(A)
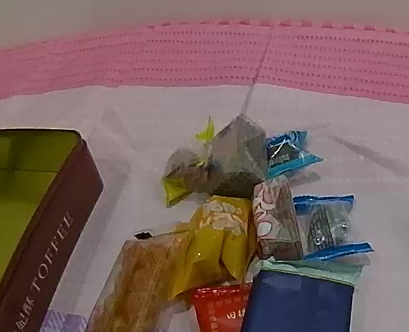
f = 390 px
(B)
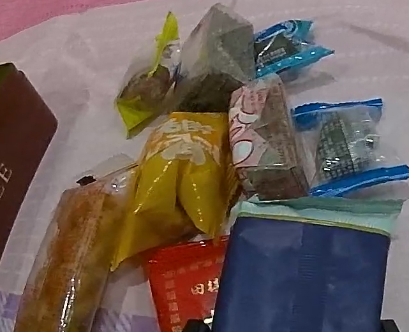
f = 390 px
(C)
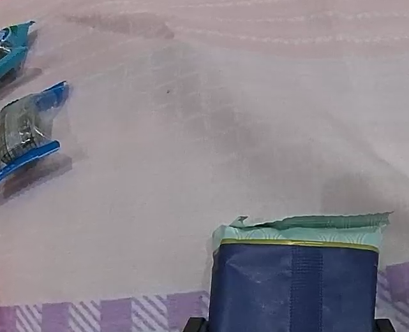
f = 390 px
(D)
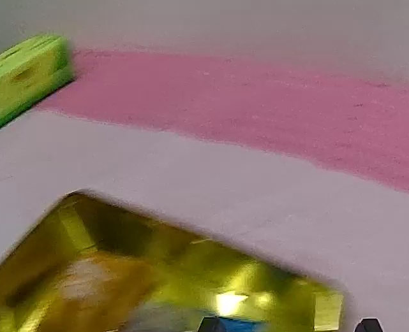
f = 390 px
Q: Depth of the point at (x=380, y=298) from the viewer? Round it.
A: 8 in
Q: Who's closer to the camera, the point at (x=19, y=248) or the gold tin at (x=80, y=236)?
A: the point at (x=19, y=248)
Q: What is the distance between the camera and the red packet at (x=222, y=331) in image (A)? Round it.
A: 8 in
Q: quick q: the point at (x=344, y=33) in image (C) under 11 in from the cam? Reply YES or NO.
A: YES
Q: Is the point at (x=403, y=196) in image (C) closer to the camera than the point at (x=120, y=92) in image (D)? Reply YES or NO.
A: YES
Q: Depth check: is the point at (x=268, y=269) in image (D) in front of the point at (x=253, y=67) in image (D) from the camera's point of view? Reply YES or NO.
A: YES
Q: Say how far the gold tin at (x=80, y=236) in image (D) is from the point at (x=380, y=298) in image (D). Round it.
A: 8 in
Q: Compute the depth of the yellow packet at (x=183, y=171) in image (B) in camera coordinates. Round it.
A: 6 in
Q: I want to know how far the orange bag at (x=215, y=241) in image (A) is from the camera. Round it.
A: 8 in
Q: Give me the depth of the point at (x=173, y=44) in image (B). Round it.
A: 7 in
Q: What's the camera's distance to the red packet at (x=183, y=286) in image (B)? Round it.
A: 5 in
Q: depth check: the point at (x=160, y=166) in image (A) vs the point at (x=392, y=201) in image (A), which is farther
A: the point at (x=160, y=166) in image (A)
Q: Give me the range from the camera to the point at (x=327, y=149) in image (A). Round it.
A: 12 in
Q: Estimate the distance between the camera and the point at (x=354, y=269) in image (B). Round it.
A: 4 in
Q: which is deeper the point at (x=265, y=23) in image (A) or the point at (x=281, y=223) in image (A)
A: the point at (x=265, y=23) in image (A)
